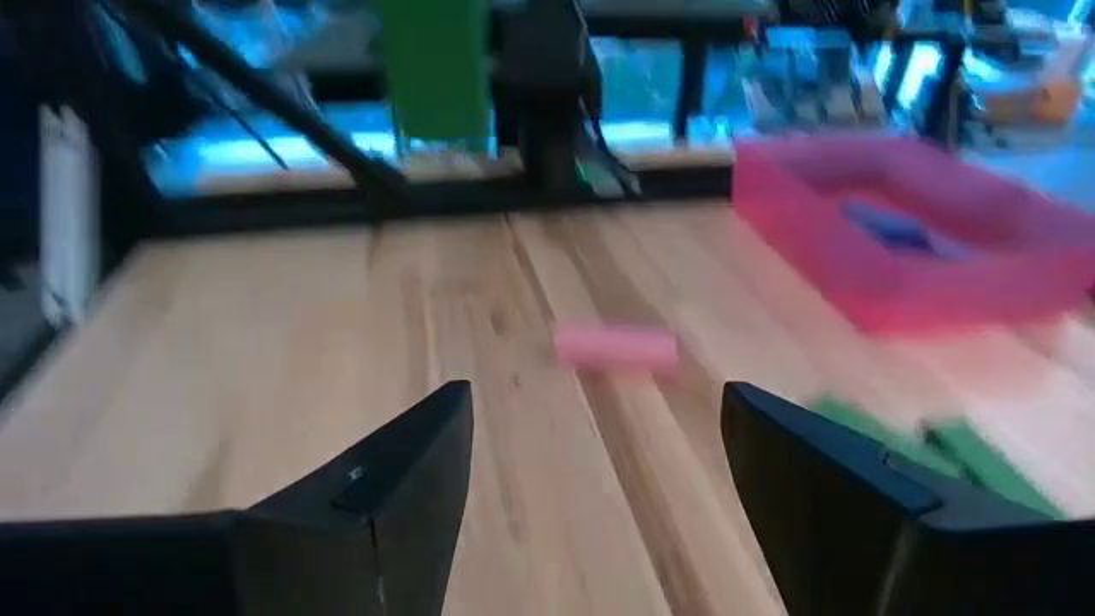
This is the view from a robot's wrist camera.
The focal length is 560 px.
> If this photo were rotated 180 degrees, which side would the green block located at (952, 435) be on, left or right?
left
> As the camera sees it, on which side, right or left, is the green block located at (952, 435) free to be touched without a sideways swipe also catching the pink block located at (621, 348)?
right
